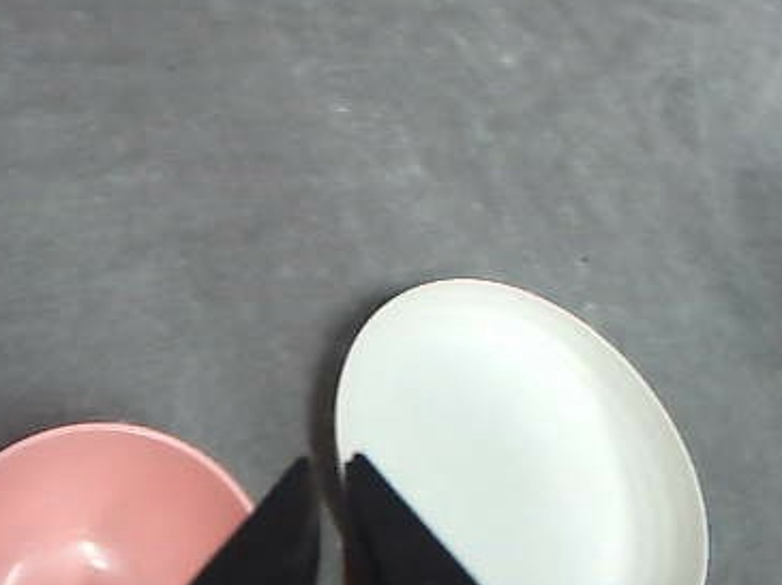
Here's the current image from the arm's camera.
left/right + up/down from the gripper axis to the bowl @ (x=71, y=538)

left: 10.0 centimetres; down: 15.9 centimetres

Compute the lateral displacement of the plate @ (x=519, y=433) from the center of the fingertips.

right: 9.4 centimetres

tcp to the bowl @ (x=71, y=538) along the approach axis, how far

~20.2 centimetres

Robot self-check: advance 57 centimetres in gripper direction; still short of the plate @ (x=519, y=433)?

nope

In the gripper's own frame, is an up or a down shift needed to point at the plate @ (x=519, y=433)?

down

